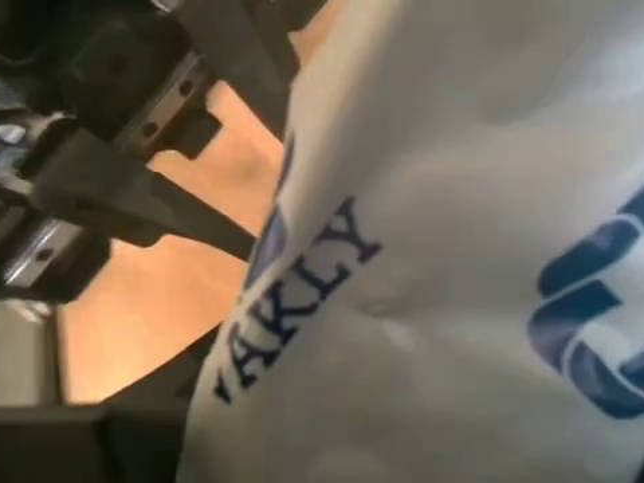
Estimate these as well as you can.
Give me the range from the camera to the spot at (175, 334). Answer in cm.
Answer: ~26.5 centimetres
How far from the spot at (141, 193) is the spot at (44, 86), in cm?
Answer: ~4.8 centimetres
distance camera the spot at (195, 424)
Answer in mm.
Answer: ~48 millimetres
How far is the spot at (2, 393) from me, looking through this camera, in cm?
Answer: ~34.9 centimetres
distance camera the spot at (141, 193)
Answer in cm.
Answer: ~14.4 centimetres
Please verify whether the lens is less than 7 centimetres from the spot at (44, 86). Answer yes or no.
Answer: no
